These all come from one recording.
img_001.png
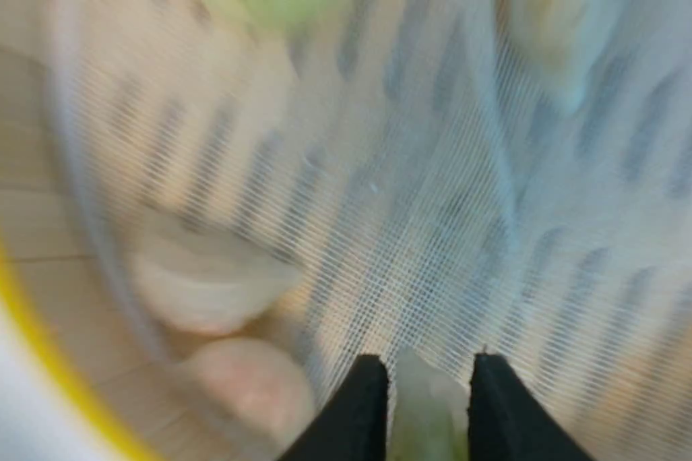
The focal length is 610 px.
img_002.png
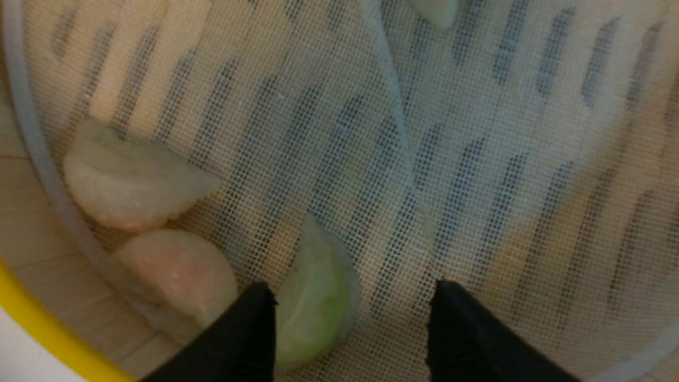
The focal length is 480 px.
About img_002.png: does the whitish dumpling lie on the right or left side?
left
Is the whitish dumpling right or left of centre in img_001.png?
left
